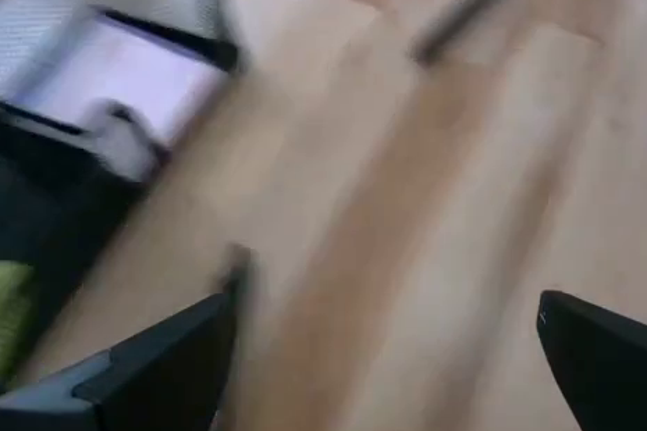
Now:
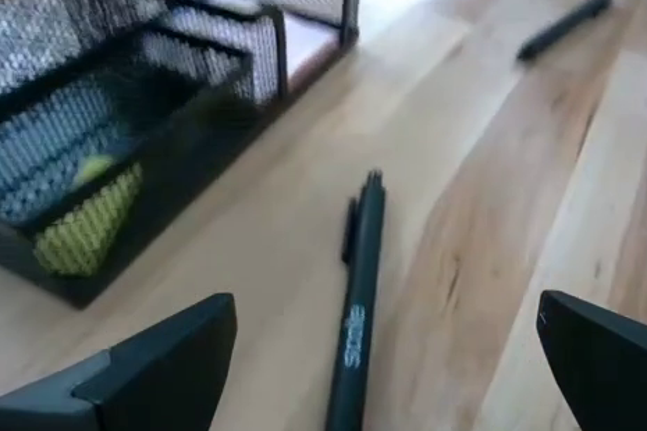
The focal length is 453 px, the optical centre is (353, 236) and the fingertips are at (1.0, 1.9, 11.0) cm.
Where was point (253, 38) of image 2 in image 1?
[99, 146]
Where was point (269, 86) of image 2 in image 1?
[142, 162]
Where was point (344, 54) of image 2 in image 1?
[234, 77]
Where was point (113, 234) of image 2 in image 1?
[14, 345]
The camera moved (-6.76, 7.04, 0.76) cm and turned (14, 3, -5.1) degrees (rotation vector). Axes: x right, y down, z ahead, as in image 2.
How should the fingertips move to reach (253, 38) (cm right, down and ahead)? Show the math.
In image 1: (99, 146)
Lens distortion: small
With the camera's turn undone = (99, 146) rotated by (-14, -3, 5.1) degrees = (78, 233)
Shift in y = 233 - 38 = 195 px
Pixels from centre = 233 - 236 = -3 px
Depth = (focal length * move down - pixels from centre * move ahead) / shift = (453 * 7.04 - (-3) * 0.76) / 195 = (3189.12 - (-2.28)) / 195 = 3191.4 / 195 = 16.4 cm
Right of the camera = (x - centre x) * depth / focal length = (253 - 353) * 16.4 / 453 = -3.6 cm
Down from the camera = (y - centre y) * depth / focal length = (38 - 236) * 16.4 / 453 = -7.2 cm
Offset = (right, down, depth) - fingertips = (-3.6, -7.2, 16.4) - (1.0, 1.9, 11.0) = (-4.6, -9.1, 5.4) cm
Between the fingers? no
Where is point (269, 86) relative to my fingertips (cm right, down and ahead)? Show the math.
In image 1: (142, 162)
Lens distortion: small
With the camera's turn undone = (142, 162) rotated by (-14, -3, 5.1) degrees = (118, 253)
Shift in y = 253 - 86 = 167 px
Pixels from centre = 253 - 236 = 17 px
Depth = (focal length * move down - pixels from centre * move ahead) / shift = (453 * 7.04 - 17 * 0.76) / 167 = (3189.12 - 12.92) / 167 = 3176.2 / 167 = 19.0 cm
Right of the camera = (x - centre x) * depth / focal length = (269 - 353) * 19.0 / 453 = -3.5 cm
Down from the camera = (y - centre y) * depth / focal length = (86 - 236) * 19.0 / 453 = -6.3 cm
Offset = (right, down, depth) - fingertips = (-3.5, -6.3, 19.0) - (1.0, 1.9, 11.0) = (-4.5, -8.2, 8.0) cm
Between the fingers? no
